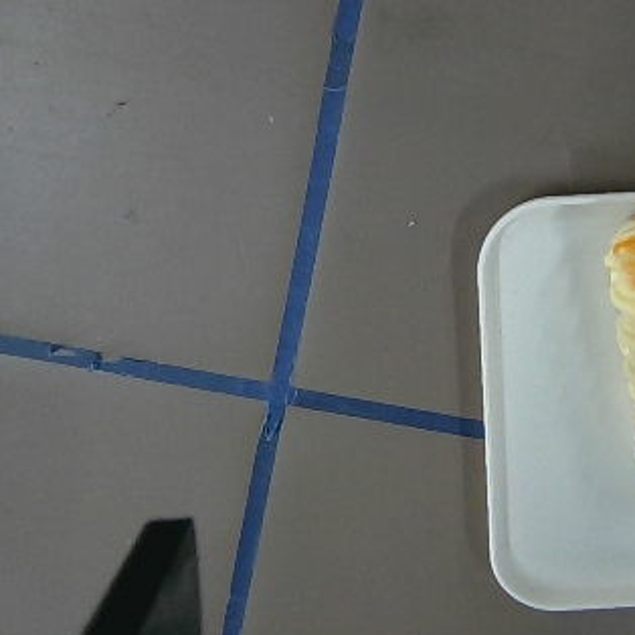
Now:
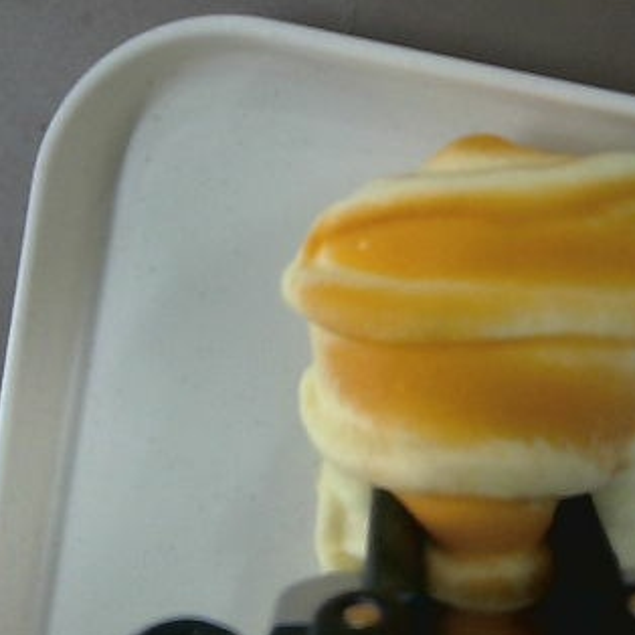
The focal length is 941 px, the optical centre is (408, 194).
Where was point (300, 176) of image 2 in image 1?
[571, 251]
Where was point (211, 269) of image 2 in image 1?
[540, 293]
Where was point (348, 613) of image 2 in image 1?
on the gripper
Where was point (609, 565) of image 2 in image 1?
on the gripper
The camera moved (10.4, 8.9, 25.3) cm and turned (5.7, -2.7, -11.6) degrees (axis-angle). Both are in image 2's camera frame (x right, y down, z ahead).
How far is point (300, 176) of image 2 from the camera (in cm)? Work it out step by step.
Match in image 1: (571, 251)
Lens distortion: small
Without the rotation = (571, 251) rotated by (-5.7, 2.7, 11.6) degrees = (594, 383)
Shift in x = 594 − 300 = 294 px
Pixels from centre = 594 − 408 = 186 px
Depth = (focal length × move right − pixels from centre × move ahead) ÷ shift = (941 × 10.4 − 186 × 25.3) ÷ 294 = (9786.4 − 4705.8) ÷ 294 = 5080.6 ÷ 294 = 17.3 cm
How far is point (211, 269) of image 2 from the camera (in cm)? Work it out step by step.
Match in image 1: (540, 293)
Lens distortion: small
Without the rotation = (540, 293) rotated by (-5.7, 2.7, 11.6) degrees = (555, 419)
Shift in x = 555 − 211 = 344 px
Pixels from centre = 555 − 408 = 147 px
Depth = (focal length × move right − pixels from centre × move ahead) ÷ shift = (941 × 10.4 − 147 × 25.3) ÷ 344 = (9786.4 − 3719.1) ÷ 344 = 6067.3 ÷ 344 = 17.6 cm
